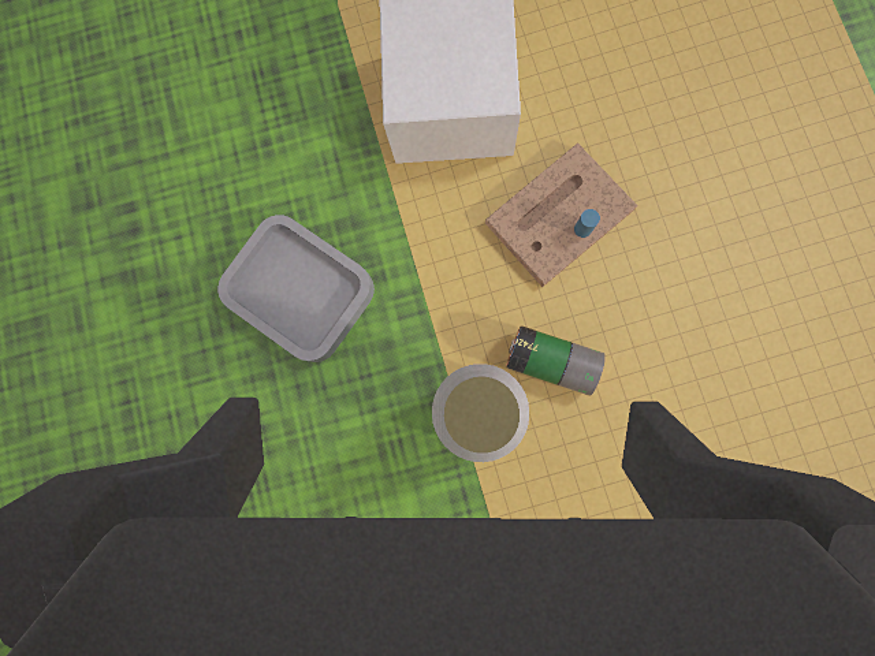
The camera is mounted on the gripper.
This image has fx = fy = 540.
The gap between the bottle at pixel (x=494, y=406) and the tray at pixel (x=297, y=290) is 3 inches.
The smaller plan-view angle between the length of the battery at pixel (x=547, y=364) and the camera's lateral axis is 19 degrees.
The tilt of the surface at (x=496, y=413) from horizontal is 0 degrees.
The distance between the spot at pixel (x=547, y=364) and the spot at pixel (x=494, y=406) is 4 inches.
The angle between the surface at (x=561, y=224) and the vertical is 90 degrees.
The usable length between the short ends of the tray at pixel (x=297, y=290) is 3 inches.
